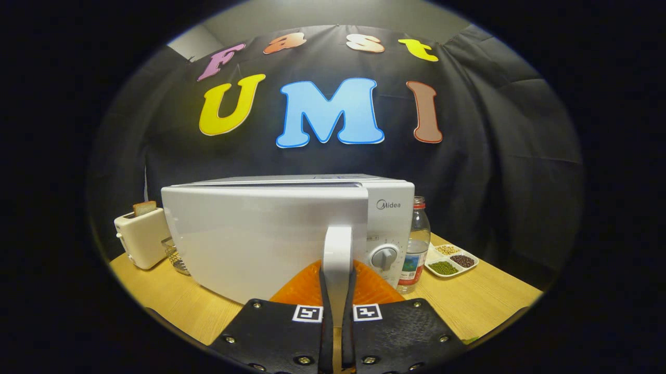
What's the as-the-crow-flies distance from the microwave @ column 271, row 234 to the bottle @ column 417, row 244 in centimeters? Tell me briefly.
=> 20.6 centimeters
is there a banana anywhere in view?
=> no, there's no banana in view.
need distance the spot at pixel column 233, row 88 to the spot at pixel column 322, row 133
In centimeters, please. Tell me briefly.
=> Looks like 48.6 centimeters.
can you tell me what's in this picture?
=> a gripper reaches toward a white microwave on a table, with a toaster on the left, a bottle and a divided dish on the right, and colourful letters on a dark curtain behind.
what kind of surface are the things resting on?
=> they're on a light wooden tabletop.
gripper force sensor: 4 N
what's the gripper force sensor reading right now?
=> it's reading 4 N.
